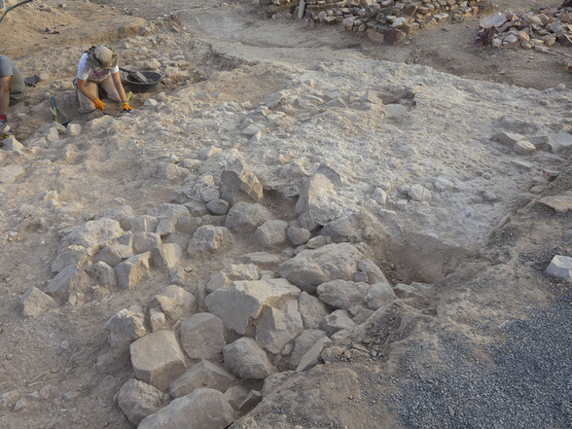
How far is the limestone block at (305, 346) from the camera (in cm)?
257.6
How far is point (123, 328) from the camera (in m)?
2.684
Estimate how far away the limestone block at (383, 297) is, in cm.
282.6
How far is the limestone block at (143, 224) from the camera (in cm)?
358.0
